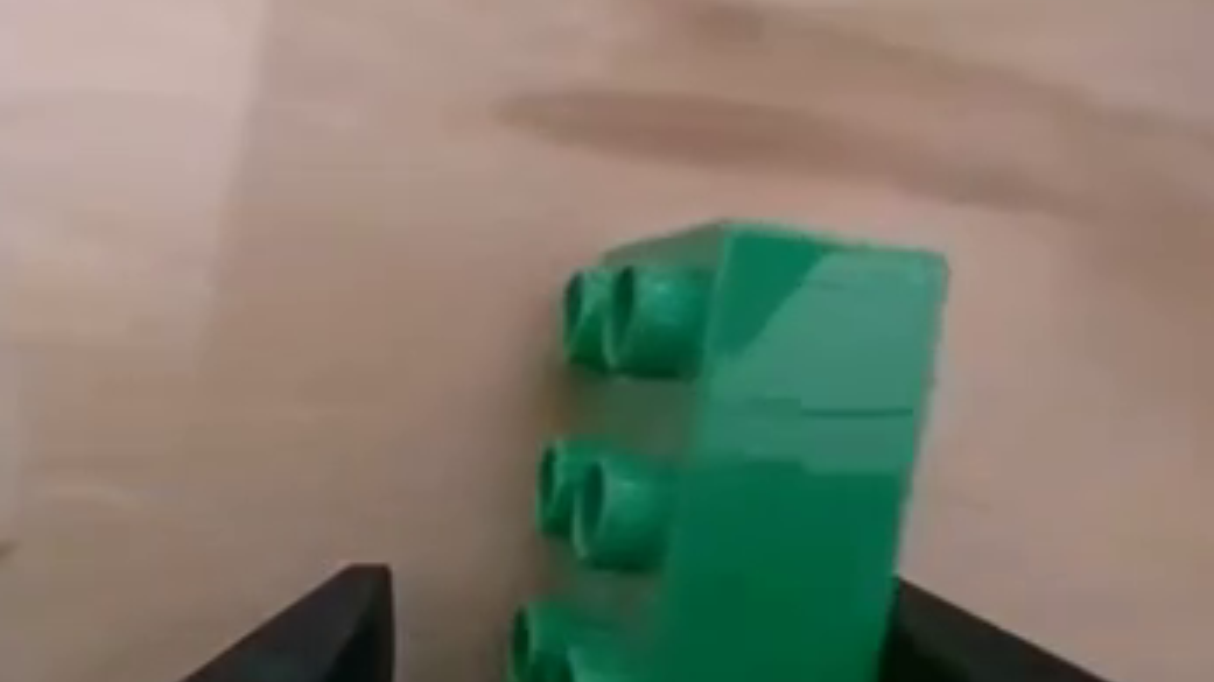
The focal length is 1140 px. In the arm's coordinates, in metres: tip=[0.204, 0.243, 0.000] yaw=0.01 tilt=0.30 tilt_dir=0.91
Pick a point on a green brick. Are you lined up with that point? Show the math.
Green brick: at (750, 613)
Going straight down, the gripper lands at: (638, 618)
Error right in the picture ≈ 0.003 m
Error up in the picture ≈ 0.007 m
Picture right, in the arm's axes = (cos(yaw), sin(yaw)) = (cos(0.01), sin(0.01)) = (1.000, 0.010)
Picture up, in the arm's axes = (-sin(yaw), cos(yaw)) = (-0.010, 1.000)
Move = error right × picture right + error up × picture up = 0.003 × (1.000, 0.010) + 0.007 × (-0.010, 1.000) = (0.003, 0.007) m
New position = tip + move = (0.204, 0.243) + (0.003, 0.007) = (0.207, 0.250) m
Distance to move = √(0.003² + 0.007²) = 0.008 m
Lined up (within 0.02 m)? 0.008 < 0.02, so yes
